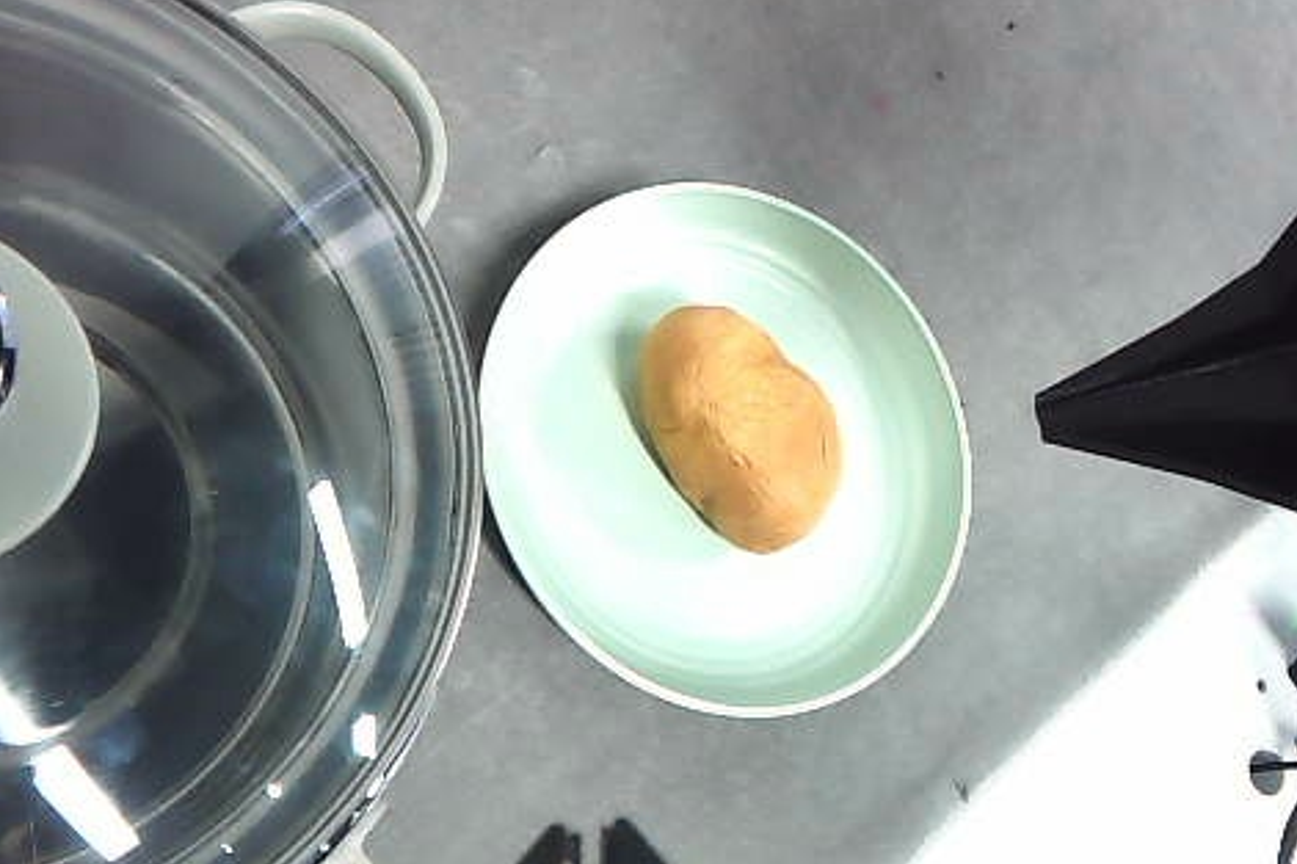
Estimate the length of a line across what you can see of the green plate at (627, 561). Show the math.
True size ~ 20.4 cm
Edges: (725, 186), (725, 716)
Size in the image = 716 - 186 = 530 px
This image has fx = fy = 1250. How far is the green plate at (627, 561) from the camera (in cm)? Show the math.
Depth = focal length * true size / size in the image = 1250 * 20.4 / 530 = 48.1 cm
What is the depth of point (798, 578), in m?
0.492
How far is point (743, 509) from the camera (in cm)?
45.1
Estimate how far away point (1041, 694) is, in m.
0.524
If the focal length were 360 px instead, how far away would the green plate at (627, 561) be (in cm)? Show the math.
Depth = focal length * true size / size in the image = 360 * 20.4 / 530 = 13.9 cm
